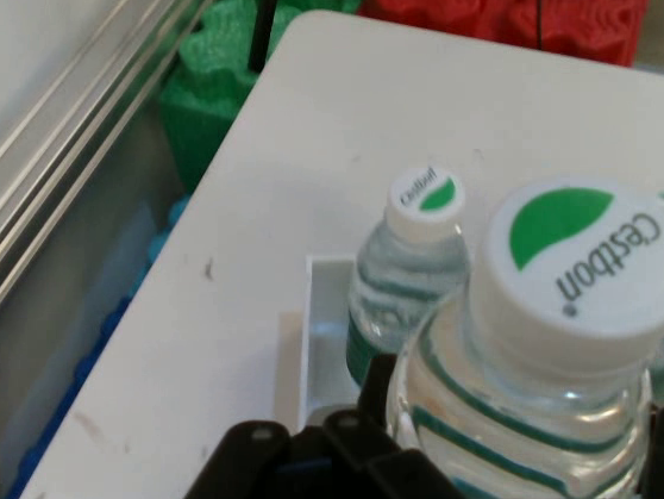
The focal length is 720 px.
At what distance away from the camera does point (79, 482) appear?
427 millimetres

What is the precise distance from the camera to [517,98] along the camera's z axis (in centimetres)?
60.7

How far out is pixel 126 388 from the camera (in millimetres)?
461

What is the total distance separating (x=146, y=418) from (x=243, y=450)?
1.131 ft

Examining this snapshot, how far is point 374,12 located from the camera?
813 mm

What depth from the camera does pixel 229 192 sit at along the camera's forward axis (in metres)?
0.554

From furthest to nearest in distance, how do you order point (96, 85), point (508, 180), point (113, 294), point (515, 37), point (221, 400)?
point (113, 294) > point (515, 37) > point (96, 85) > point (508, 180) > point (221, 400)

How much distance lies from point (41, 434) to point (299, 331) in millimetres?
478

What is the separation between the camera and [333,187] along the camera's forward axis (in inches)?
21.80

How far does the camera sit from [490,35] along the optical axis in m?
0.809

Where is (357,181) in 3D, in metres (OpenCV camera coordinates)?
(0.020, -0.053, 0.557)

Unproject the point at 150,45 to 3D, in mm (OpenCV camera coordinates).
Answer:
(-172, -193, 695)

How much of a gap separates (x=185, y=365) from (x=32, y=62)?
32.6cm

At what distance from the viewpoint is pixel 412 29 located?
66.6 cm

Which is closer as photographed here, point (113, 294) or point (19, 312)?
point (19, 312)

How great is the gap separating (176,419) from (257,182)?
0.645 feet

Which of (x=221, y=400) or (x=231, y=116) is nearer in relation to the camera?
(x=221, y=400)

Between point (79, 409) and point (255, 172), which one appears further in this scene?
point (255, 172)

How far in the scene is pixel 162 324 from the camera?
0.487 metres

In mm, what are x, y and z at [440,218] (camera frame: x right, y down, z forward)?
(46, -13, 305)

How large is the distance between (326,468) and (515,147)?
48.5 centimetres

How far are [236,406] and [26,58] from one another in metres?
0.368

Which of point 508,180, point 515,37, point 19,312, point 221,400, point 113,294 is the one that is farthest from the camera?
point 113,294
